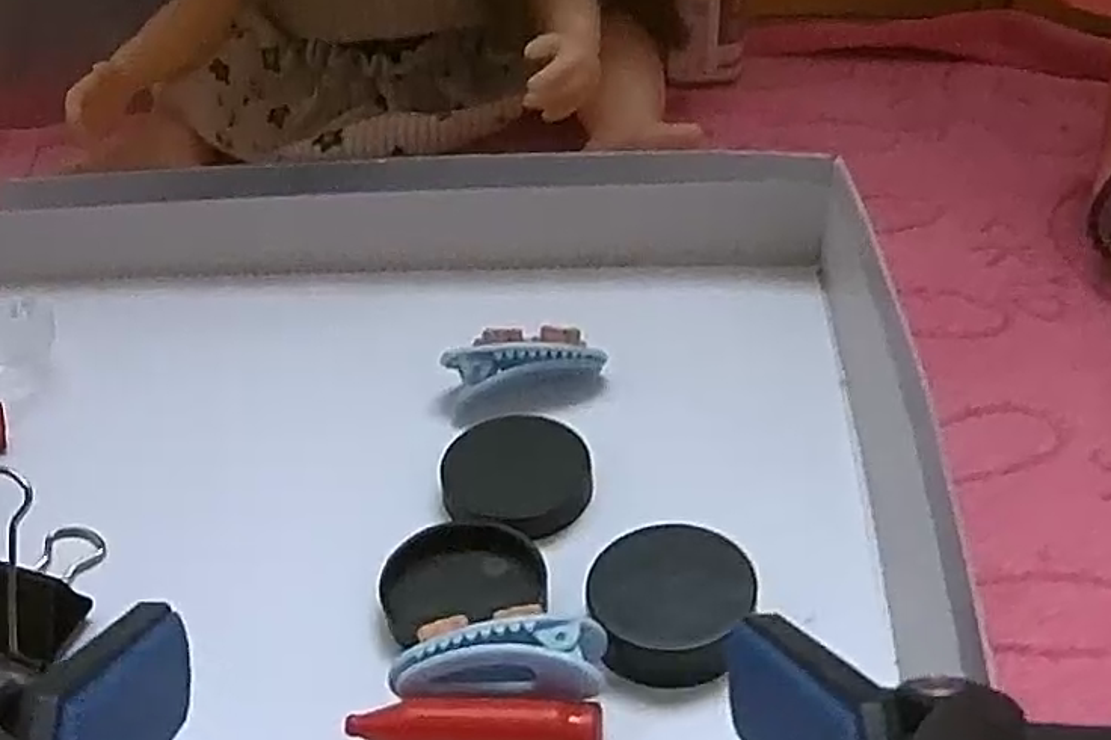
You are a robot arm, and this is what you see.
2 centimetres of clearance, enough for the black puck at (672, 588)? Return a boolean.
False
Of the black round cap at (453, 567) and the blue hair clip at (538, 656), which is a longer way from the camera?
The black round cap, by depth.
